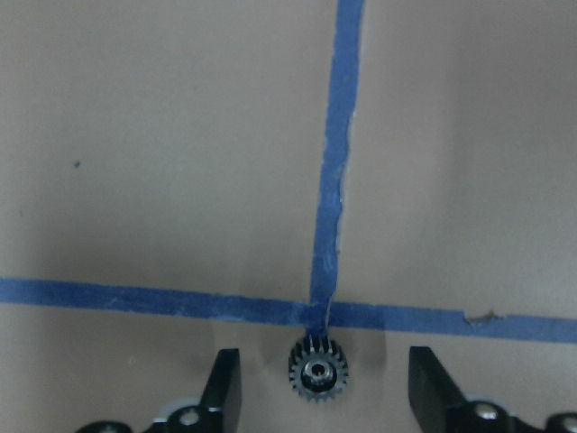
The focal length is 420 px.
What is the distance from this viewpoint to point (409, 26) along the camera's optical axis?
145 mm

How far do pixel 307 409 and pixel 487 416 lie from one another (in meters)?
0.077

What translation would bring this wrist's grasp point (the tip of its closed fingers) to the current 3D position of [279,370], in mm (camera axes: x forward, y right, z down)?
(2, -17, 2)

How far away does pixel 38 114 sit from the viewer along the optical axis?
149 mm

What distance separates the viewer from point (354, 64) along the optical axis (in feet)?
0.482

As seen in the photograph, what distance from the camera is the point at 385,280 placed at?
6.22 inches

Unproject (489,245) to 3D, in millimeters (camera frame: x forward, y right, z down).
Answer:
(157, 75, 10)

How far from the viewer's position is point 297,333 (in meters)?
0.160

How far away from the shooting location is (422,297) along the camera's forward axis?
6.26 inches

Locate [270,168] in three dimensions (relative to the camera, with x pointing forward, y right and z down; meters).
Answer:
(0.152, -0.008, -0.018)

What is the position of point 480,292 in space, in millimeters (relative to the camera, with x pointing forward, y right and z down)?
(159, 72, 28)

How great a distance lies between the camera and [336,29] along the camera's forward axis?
0.145m

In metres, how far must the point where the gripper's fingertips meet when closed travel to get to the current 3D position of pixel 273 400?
0.024

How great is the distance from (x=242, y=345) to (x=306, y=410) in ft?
0.122

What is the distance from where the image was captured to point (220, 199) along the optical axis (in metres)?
0.153

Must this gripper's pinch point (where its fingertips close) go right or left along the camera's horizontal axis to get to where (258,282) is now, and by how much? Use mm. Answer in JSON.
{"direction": "left", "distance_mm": 25}

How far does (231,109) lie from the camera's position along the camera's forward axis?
149 mm

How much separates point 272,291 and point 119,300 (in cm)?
5.8

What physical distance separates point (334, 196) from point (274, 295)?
0.143 feet

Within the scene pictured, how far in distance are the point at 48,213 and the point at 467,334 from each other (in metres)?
0.164

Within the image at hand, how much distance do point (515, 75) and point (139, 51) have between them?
133 millimetres
